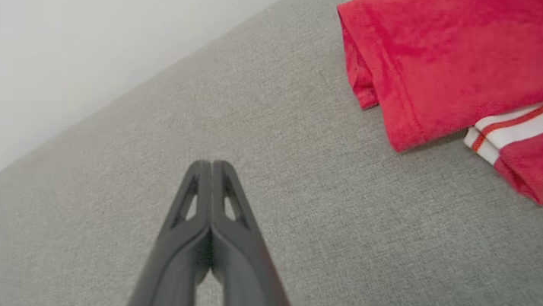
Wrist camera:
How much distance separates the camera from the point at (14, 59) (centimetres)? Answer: 63.3 cm
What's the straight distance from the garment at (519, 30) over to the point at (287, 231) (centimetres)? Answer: 17.9 cm
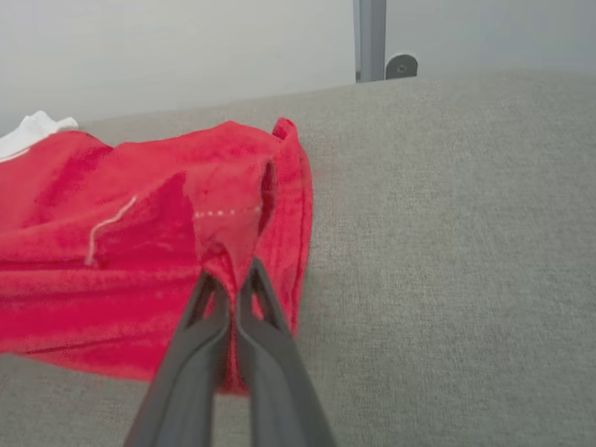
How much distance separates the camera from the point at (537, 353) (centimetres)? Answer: 21.7 cm
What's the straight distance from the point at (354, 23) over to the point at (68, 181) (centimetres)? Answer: 42.4 cm
